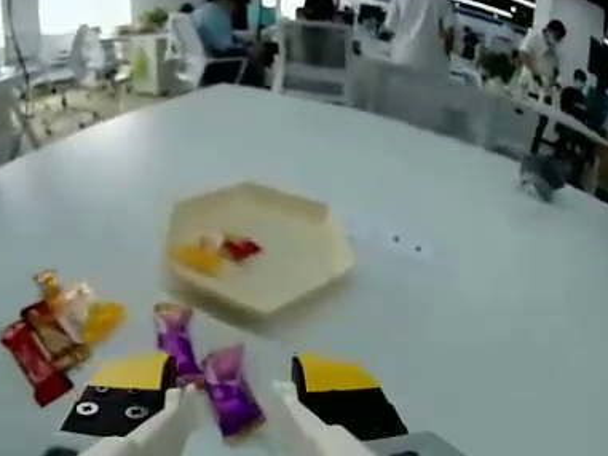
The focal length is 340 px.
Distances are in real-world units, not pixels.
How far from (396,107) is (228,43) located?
1.660 metres

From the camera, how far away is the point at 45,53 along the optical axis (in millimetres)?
3119

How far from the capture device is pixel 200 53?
6.625 ft

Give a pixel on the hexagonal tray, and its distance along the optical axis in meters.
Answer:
[270,263], 0.368 meters

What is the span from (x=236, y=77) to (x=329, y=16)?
825 mm

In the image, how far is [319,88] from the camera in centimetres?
193.9

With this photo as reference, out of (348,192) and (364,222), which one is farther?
(348,192)

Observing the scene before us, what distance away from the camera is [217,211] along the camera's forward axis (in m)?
0.424

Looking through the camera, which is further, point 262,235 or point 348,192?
point 348,192

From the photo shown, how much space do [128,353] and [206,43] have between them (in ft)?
7.701

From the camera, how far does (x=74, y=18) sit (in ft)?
10.866

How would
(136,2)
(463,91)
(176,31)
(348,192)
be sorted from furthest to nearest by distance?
(136,2)
(176,31)
(463,91)
(348,192)

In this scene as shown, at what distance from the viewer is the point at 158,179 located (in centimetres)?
49.0

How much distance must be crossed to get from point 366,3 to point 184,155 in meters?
6.291

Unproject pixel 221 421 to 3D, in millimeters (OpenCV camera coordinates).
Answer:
(-53, 143, 213)

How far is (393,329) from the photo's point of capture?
0.324m

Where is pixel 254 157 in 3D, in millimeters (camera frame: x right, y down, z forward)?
(-88, -129, 600)

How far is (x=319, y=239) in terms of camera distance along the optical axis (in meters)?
0.409
